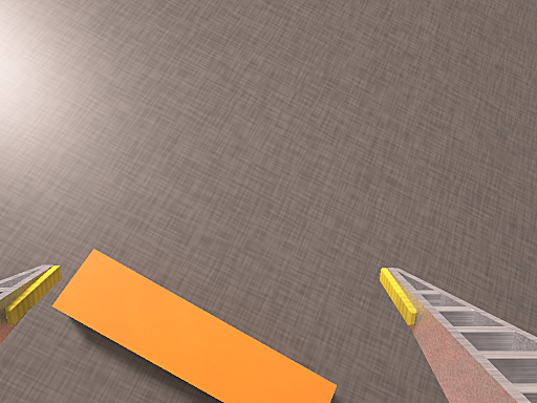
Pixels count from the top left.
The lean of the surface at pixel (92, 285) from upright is 90°.
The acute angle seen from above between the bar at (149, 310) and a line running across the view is 27°.
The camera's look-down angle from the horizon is 67°.
